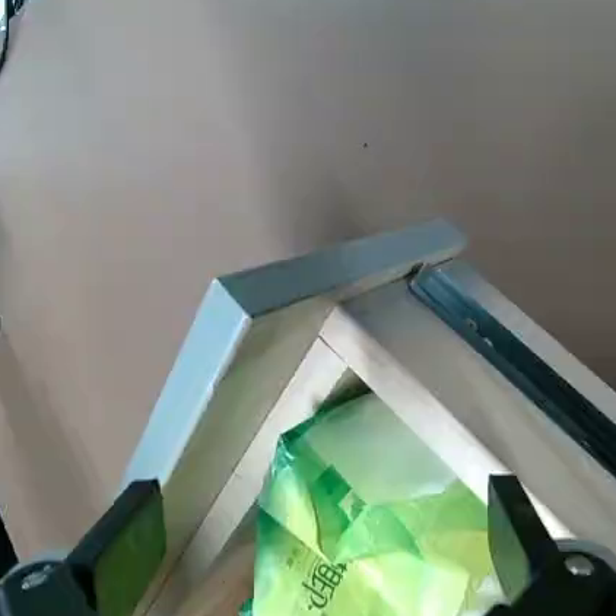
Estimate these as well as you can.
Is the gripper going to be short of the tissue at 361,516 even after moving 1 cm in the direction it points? yes
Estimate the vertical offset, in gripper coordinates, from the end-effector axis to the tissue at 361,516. down 2.3 cm
